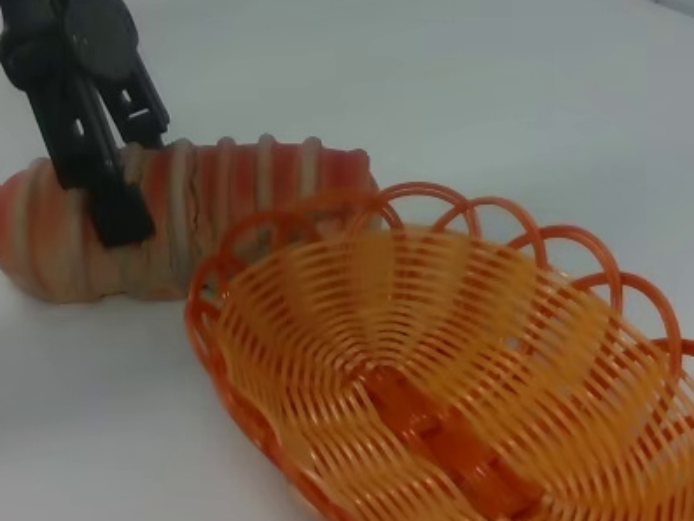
Query: What distance is the surface at (140, 310) from the camera at? Give it in mm. Leave out the unit.
Result: 380
Query: Who is nearer to the camera, the surface at (672, 152) or the surface at (242, 44)?
Result: surface at (672, 152)
Query: Find which of the surface at (170, 44) and the surface at (511, 465) lies farther from the camera.
Result: surface at (170, 44)
Query: From the camera's point of view, which is nearer: the surface at (462, 11) or the surface at (413, 380)?
Result: surface at (413, 380)
